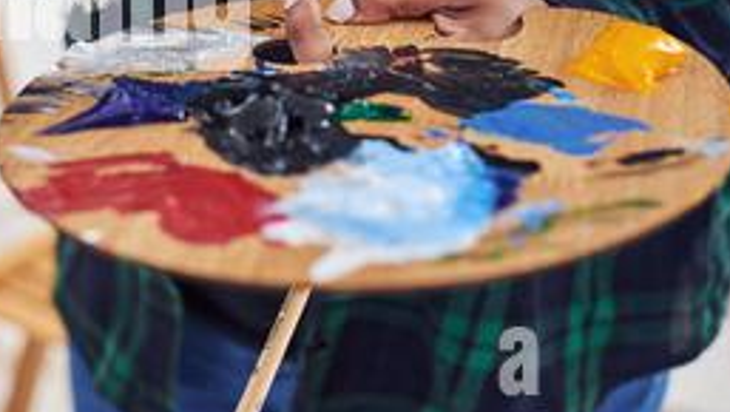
the black paint blob seen at 350,78 distance from lens: 1.4 m
pixel 515,200 depth: 1.3 m
distance camera to the red paint blob seen at 157,194: 1.3 m
camera depth of the blue paint blob seen at 396,206: 1.3 m
